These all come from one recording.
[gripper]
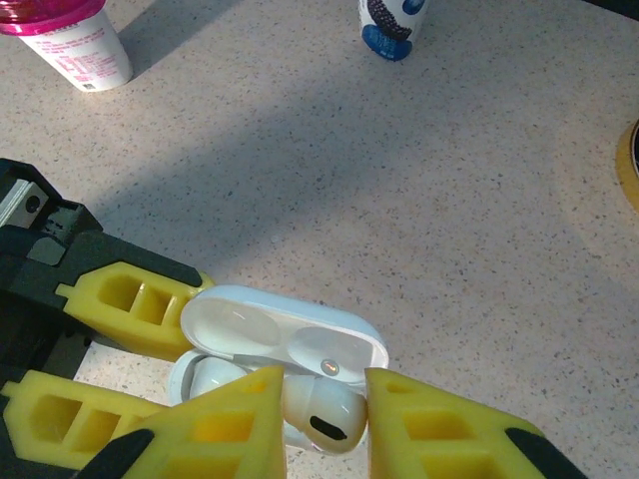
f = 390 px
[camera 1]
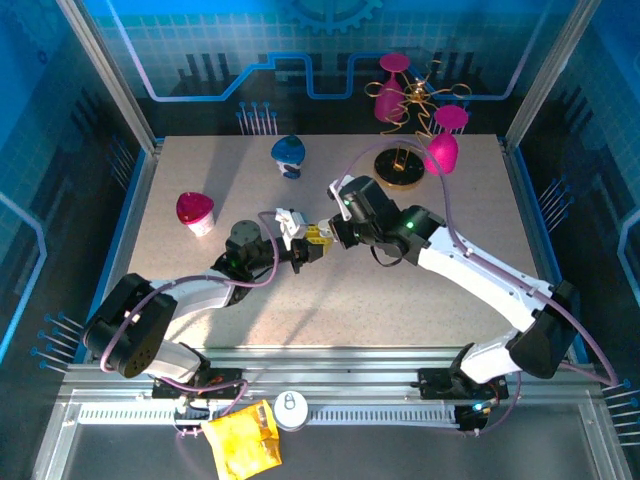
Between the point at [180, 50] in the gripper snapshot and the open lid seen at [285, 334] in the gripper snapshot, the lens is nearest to the open lid seen at [285, 334] in the gripper snapshot.
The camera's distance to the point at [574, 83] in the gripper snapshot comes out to 0.400 m.
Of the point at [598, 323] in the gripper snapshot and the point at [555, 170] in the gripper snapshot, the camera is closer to the point at [598, 323] in the gripper snapshot.
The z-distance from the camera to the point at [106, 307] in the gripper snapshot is 0.113 m.
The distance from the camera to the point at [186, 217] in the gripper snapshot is 0.366 m.
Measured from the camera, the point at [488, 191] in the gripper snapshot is 0.363 m away.
